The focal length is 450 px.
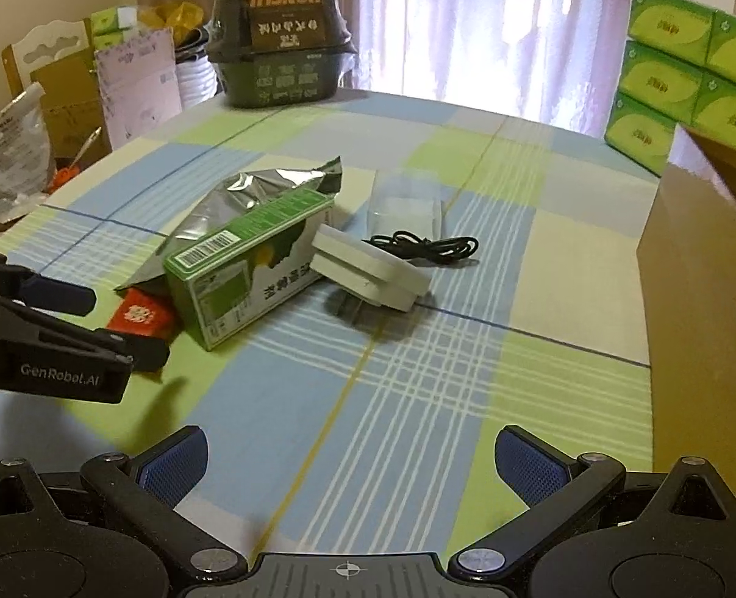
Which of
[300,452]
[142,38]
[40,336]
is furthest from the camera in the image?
[142,38]

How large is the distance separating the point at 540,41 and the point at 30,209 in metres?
1.498

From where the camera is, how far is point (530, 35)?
1201 millimetres

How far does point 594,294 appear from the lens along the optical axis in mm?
316

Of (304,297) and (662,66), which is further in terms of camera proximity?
(662,66)

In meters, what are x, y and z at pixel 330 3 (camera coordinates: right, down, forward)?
(-0.047, -0.414, 0.540)

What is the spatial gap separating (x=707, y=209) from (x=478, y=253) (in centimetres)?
18.1

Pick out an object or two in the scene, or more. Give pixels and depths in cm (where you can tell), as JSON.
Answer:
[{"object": "red packet", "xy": [141, 316], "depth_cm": 25.6}, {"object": "green box", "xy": [251, 264], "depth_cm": 26.0}, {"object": "clear plastic case", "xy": [407, 209]}]

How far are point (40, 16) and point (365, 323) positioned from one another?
1.900 meters

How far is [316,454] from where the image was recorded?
213 mm

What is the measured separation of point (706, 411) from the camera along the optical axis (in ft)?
0.531

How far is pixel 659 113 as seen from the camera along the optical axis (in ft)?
1.535

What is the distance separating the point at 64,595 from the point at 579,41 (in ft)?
5.087

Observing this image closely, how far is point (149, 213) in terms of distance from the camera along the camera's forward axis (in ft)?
1.267

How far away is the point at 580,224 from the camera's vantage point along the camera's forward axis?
1.292ft

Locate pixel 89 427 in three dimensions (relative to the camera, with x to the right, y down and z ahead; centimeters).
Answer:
(-15.4, 7.0, 21.2)

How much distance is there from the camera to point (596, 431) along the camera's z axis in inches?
8.84

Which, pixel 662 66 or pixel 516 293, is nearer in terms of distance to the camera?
pixel 516 293
